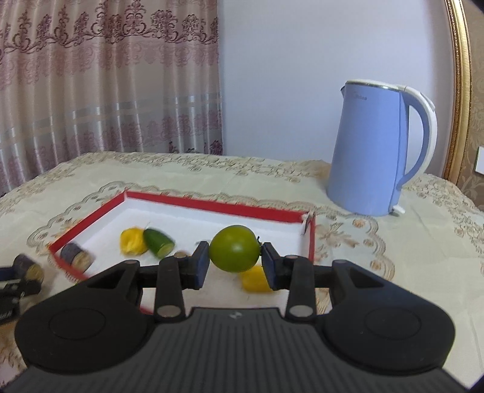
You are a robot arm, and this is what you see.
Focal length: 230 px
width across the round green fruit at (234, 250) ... 3.1 cm
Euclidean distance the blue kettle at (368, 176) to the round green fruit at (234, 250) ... 31.1 cm
